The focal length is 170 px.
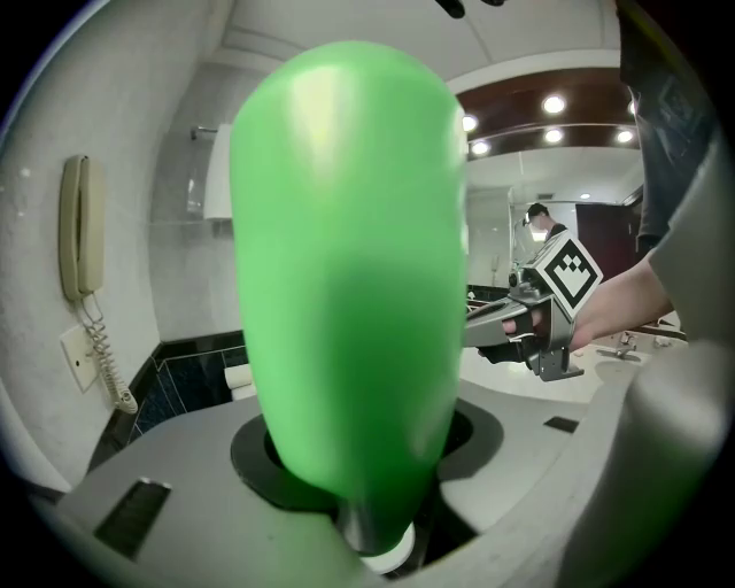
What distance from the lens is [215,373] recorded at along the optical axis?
0.506 metres

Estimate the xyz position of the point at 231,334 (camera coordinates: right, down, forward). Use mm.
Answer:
(-506, 173, 550)

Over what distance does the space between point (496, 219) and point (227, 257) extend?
8.917 ft

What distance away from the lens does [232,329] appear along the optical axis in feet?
1.815

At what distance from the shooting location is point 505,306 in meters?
0.175

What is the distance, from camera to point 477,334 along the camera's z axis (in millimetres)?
166

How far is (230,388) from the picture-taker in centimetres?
49.6

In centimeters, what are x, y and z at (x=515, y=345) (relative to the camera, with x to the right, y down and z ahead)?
(19.0, 7.1, 17.3)

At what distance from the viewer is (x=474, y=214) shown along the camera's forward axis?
2.002 meters

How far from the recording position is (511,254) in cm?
184.3

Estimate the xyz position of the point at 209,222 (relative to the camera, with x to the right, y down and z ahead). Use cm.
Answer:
(-54.3, -23.5, 46.1)

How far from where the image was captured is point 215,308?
0.508 meters

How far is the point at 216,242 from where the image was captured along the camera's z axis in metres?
0.488

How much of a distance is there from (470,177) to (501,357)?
2455 millimetres
